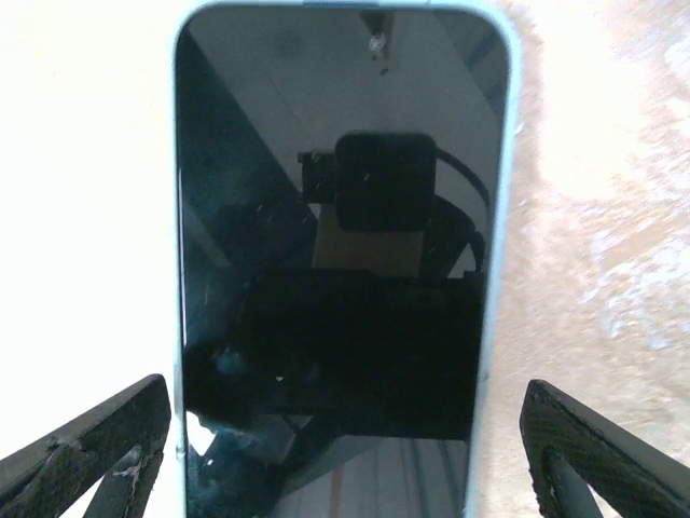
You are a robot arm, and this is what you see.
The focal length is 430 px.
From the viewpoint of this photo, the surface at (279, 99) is 87 millimetres away.
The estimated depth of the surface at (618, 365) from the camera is 107 millimetres.
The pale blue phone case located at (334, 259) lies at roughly 89 millimetres from the camera.
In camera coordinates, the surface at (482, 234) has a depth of 91 millimetres.
